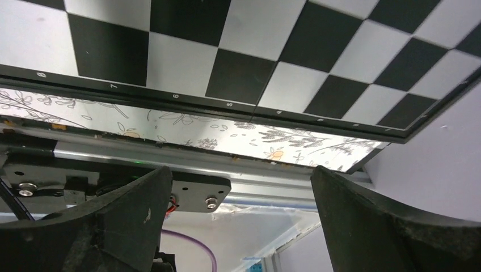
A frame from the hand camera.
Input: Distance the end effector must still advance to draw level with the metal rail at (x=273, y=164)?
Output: roughly 0.072 metres
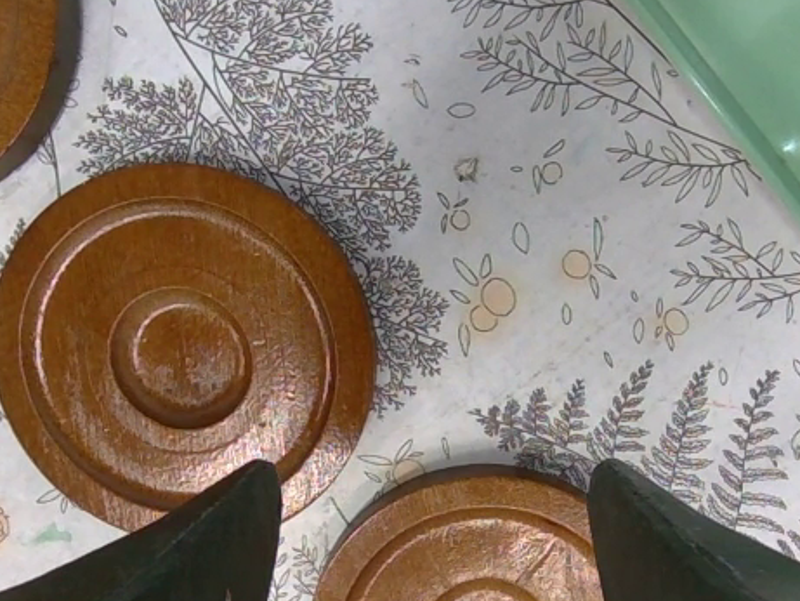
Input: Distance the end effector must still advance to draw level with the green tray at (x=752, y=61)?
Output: roughly 0.112 metres
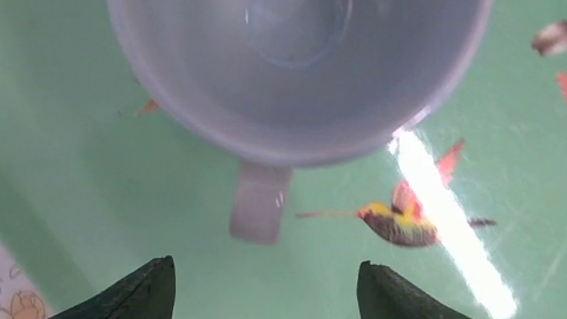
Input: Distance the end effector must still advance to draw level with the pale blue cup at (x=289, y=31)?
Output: roughly 0.104 metres
